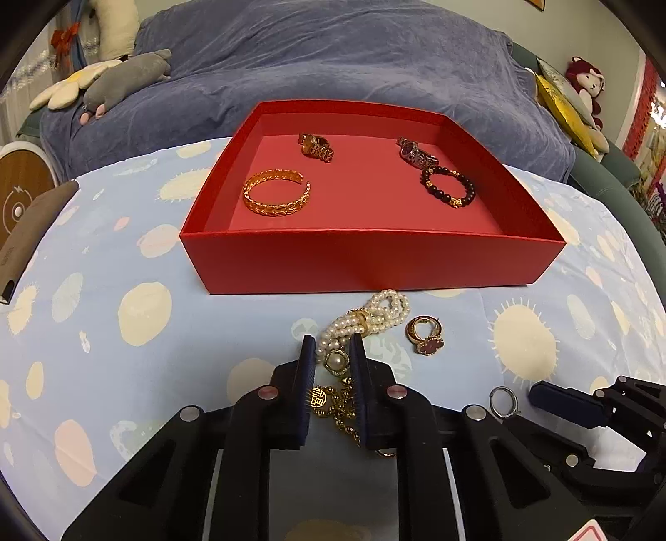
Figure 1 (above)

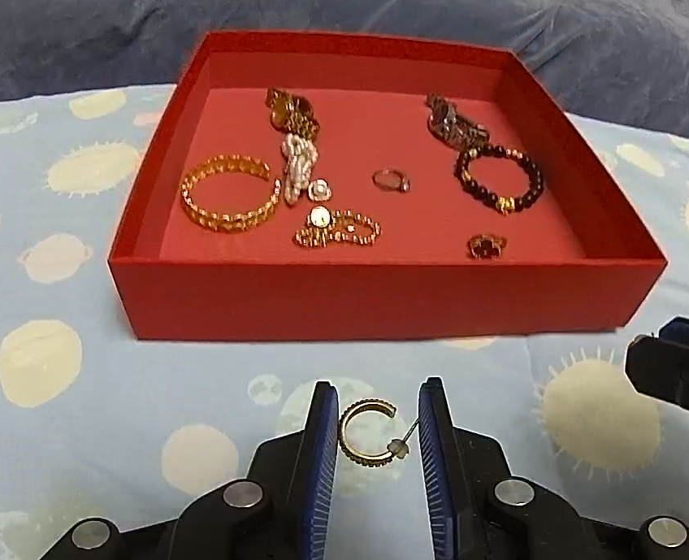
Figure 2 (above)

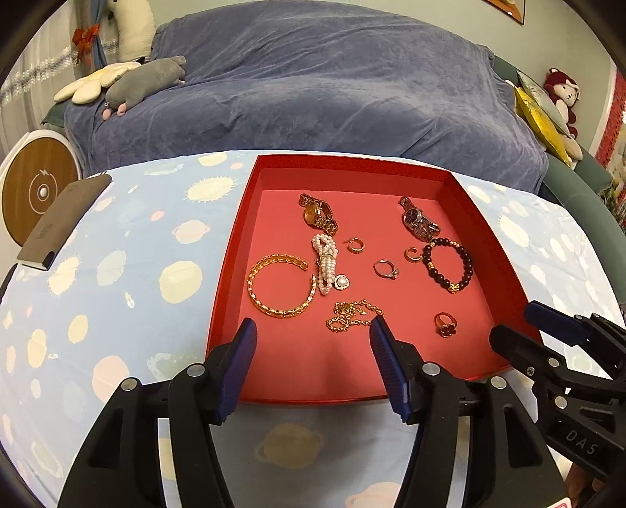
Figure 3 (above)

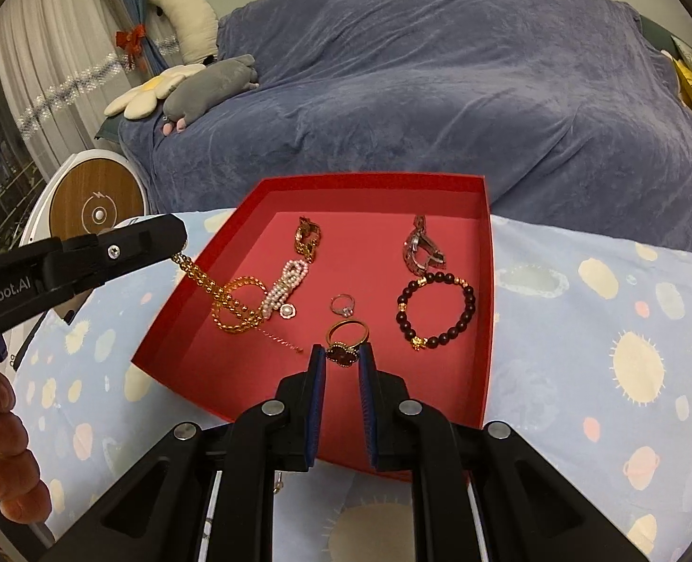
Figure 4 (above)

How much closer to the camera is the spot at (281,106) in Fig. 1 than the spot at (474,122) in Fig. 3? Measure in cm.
42.6 centimetres
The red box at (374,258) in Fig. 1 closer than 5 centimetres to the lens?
no
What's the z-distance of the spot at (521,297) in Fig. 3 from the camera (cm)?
around 14.9 centimetres
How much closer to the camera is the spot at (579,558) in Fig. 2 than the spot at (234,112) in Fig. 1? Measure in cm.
50.7 centimetres
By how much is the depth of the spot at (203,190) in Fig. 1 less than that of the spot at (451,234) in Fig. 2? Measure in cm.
14.4 centimetres
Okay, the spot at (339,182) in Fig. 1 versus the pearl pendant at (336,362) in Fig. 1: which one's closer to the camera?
the pearl pendant at (336,362) in Fig. 1
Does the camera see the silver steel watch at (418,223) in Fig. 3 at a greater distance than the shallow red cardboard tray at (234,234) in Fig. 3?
yes
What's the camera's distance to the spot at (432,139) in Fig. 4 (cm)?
around 58.7 centimetres
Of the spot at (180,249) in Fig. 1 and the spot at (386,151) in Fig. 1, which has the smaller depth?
the spot at (180,249) in Fig. 1
